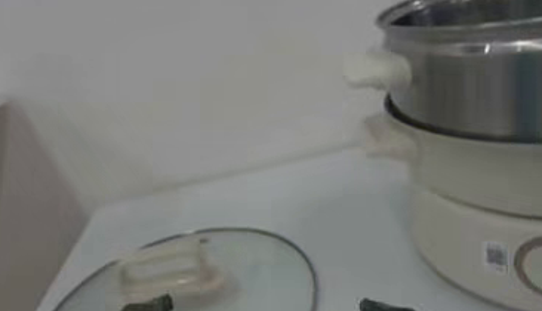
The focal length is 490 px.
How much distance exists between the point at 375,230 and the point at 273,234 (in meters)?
0.114

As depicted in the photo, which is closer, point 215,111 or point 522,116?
point 522,116

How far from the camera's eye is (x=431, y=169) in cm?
37.7

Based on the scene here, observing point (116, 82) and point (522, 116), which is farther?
point (116, 82)

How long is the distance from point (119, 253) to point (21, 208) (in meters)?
0.290

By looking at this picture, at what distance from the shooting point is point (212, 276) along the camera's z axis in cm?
45.2

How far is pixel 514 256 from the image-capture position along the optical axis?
13.64 inches

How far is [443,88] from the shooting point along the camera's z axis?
33.2 cm

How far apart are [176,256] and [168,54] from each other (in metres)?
0.346

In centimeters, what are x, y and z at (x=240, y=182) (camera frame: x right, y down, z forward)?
(-4.6, 4.1, 72.0)

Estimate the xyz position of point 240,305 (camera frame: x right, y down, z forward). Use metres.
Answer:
(-0.029, 0.142, 0.453)

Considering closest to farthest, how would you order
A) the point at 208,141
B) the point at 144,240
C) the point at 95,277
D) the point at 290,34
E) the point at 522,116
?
the point at 522,116, the point at 95,277, the point at 144,240, the point at 290,34, the point at 208,141

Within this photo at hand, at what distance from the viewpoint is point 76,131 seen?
0.738 meters

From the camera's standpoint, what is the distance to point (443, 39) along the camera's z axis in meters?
0.316

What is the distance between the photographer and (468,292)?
409 millimetres

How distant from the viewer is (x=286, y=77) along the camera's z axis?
28.17 inches

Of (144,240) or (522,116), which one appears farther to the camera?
(144,240)

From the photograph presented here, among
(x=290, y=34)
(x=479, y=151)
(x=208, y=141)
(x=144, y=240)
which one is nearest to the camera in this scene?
(x=479, y=151)

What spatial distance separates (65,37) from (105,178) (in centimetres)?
22.0

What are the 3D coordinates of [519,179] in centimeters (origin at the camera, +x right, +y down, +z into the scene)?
(15.9, 1.6, 31.9)

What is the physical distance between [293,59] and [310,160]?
0.149 m

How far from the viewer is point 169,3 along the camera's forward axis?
2.219 feet

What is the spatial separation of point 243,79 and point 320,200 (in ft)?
0.717
